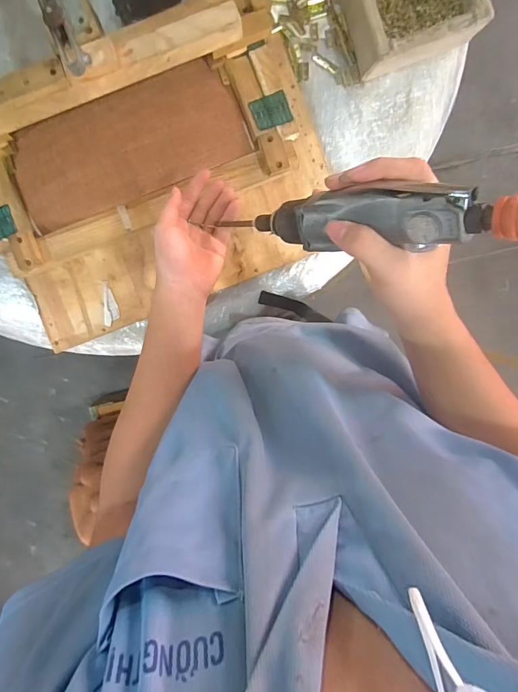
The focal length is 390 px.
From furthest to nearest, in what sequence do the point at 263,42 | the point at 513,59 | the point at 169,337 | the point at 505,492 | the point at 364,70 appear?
the point at 513,59, the point at 364,70, the point at 263,42, the point at 169,337, the point at 505,492

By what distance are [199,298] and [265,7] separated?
431 mm

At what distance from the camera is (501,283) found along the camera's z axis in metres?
1.507

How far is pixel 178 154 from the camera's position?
1.746 feet

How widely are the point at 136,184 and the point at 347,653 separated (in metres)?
0.559

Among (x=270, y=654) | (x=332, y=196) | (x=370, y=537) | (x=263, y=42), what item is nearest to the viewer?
(x=270, y=654)

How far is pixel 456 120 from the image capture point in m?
1.340

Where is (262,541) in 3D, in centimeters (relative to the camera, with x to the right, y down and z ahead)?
(0.0, 9.4, 21.4)

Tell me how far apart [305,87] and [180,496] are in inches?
24.77

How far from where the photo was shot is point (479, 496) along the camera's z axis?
0.773 feet

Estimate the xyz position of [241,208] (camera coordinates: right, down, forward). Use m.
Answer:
(-0.032, -0.230, 0.610)

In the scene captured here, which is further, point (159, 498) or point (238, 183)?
point (238, 183)

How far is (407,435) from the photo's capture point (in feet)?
0.981

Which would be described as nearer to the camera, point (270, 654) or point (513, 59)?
point (270, 654)

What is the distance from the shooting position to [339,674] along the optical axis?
7.13 inches

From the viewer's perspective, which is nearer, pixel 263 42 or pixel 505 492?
pixel 505 492

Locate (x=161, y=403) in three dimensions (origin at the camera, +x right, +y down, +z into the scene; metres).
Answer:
(-0.104, 0.055, 0.408)

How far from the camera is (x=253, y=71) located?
0.526m

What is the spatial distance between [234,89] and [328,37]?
0.188 metres

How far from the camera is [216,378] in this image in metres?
0.385

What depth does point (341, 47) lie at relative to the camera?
57.5 cm

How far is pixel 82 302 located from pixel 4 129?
0.929 feet

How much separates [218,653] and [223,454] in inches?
4.48
